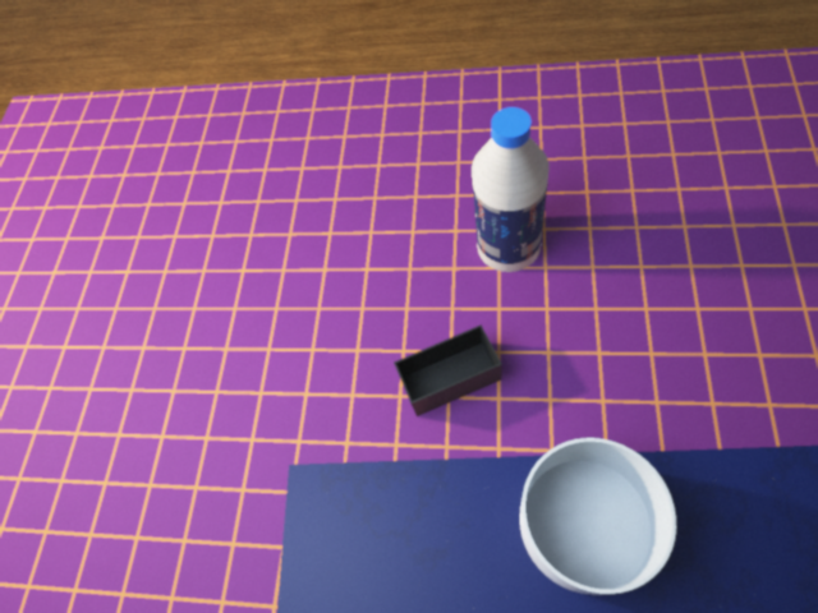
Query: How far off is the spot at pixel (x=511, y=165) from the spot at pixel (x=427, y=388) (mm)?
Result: approx. 214 mm
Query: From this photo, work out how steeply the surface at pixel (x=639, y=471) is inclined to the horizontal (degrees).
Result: approx. 90 deg
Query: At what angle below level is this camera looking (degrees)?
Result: approx. 62 deg
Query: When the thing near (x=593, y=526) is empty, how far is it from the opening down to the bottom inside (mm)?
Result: approx. 66 mm
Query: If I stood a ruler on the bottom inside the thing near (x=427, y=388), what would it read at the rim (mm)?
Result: approx. 38 mm
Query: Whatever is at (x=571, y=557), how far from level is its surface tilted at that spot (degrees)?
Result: approx. 0 deg
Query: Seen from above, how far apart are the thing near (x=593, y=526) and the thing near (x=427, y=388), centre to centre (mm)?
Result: approx. 167 mm
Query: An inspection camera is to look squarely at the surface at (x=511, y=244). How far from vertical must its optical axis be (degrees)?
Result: approx. 90 deg
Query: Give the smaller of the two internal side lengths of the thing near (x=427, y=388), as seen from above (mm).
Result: approx. 38 mm
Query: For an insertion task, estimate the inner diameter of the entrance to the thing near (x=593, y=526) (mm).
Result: approx. 100 mm
